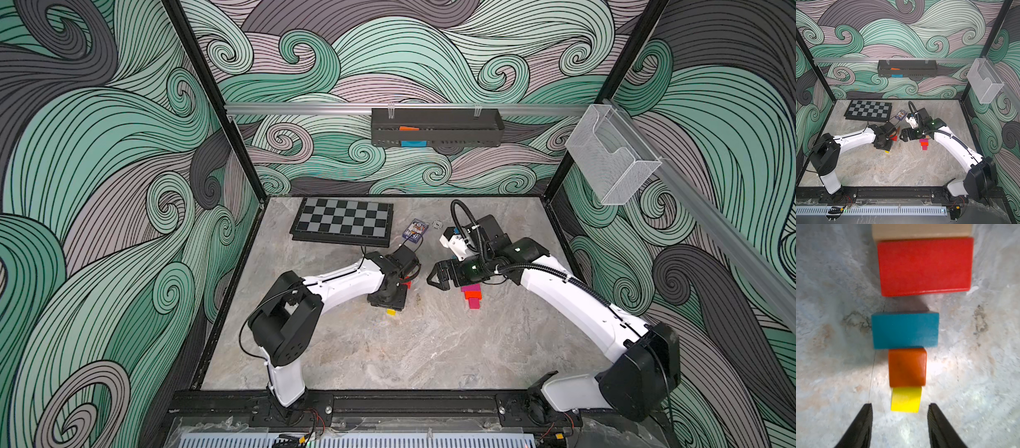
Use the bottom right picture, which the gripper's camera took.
3 centimeters forward along the gripper axis — would that still leave it short of the orange cube at pixel [907, 367]? Return a boolean. False
How far is the red cuboid at pixel [925, 265] laterally from where the fingertips are? Reply in plain English. Compared with the fingertips, the red cuboid at pixel [925, 265] sits off to the side by 1.6 centimeters right.
Give the straight-line distance between the yellow cube at pixel [906, 400] and the tool tip. Reply in plain English. Right now, the yellow cube at pixel [906, 400] is 1.3 centimeters from the gripper tips.
Sideways distance, fingertips to the orange cube at pixel [907, 367]? Reply in plain English. I need to move sideways to line up with the orange cube at pixel [907, 367], and the move is 0.6 centimeters right.
